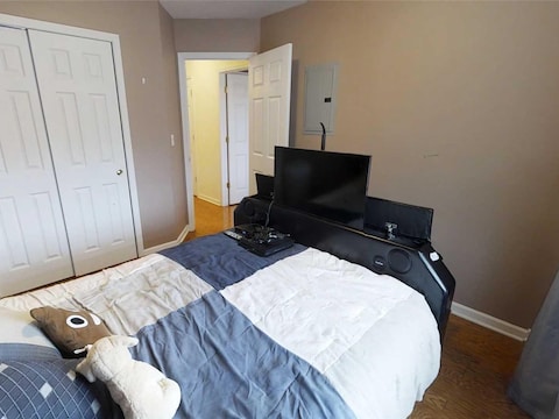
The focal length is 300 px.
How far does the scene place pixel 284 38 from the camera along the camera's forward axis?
2.99 meters

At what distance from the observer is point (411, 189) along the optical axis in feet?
7.88

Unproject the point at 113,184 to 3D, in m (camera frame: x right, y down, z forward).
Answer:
(-1.53, -0.23, 2.60)

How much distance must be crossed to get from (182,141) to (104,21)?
4.21 ft

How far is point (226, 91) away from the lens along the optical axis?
4.21 m

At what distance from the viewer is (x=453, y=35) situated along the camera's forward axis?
6.72ft

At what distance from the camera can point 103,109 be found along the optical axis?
95.1 inches

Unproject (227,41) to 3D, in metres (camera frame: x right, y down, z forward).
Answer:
(-0.57, -1.78, 3.14)

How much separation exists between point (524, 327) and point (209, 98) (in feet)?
13.9

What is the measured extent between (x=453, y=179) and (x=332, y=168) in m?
0.96

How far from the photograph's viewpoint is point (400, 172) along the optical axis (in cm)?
244

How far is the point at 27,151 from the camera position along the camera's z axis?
2.09 m

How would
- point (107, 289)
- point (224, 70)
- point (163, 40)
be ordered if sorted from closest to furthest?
point (107, 289)
point (163, 40)
point (224, 70)

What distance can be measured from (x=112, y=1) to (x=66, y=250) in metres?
2.11

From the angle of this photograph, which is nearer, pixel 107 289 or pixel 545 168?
pixel 107 289

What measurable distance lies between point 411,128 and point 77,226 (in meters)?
2.84

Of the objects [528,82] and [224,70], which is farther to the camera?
[224,70]

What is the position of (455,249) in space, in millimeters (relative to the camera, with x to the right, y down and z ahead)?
(1239, 288, 2272)

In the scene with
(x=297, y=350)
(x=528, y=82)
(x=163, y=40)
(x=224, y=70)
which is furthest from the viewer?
(x=224, y=70)

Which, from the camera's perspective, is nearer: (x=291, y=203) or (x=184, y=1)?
(x=291, y=203)

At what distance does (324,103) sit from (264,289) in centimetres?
202

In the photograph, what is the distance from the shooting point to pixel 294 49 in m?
2.94

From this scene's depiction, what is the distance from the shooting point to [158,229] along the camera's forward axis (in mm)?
3050
